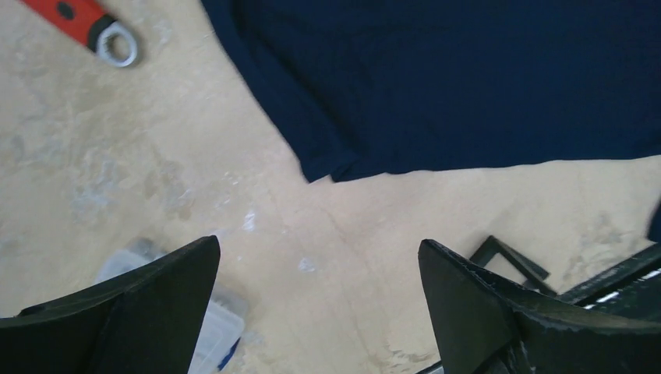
For this image, is the surface at <138, 138> less than 17cm away from the camera?
(A) No
(B) Yes
A

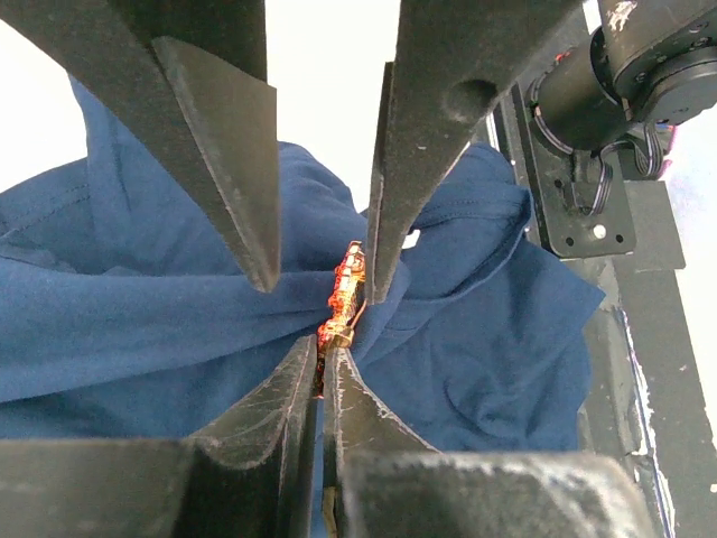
For this image, is the surface at <250, 244> less than 7cm away from the camera?
(A) No
(B) Yes
A

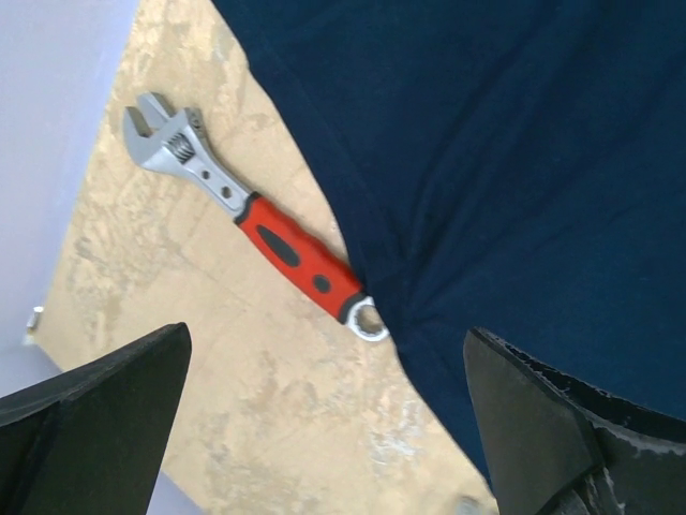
For this image, is the surface at <17, 23> less than 70cm away from the camera?
(A) No
(B) Yes
B

